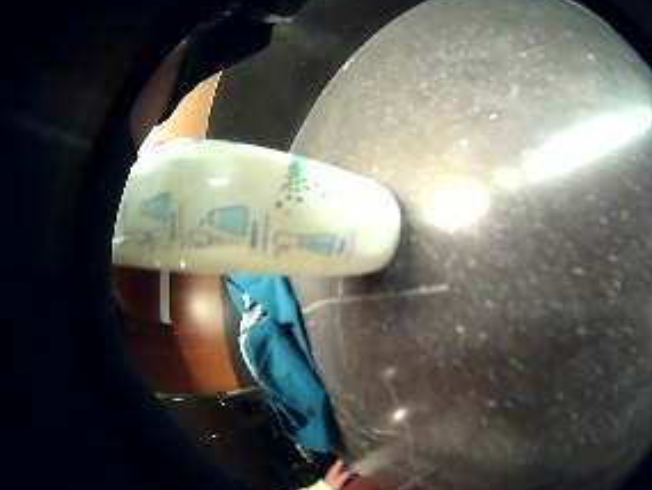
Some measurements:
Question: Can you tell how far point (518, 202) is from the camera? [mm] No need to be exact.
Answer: 37 mm

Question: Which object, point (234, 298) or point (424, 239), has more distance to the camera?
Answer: point (234, 298)

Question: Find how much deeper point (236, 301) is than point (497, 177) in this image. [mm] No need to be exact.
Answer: 257 mm

